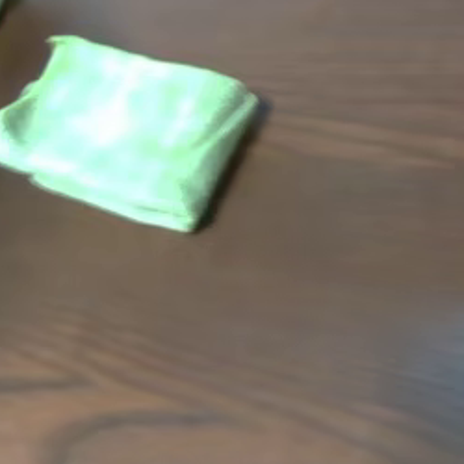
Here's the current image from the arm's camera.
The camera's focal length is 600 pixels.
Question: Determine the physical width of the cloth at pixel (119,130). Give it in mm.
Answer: 105 mm

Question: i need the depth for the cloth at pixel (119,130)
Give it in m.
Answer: 0.387 m

